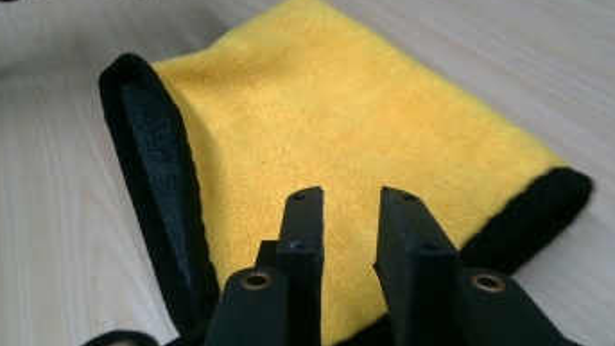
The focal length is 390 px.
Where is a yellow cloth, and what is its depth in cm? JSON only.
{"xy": [316, 110], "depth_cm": 20.4}
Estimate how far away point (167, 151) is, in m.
0.19
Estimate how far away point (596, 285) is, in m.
0.13
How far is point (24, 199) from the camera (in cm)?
22.1
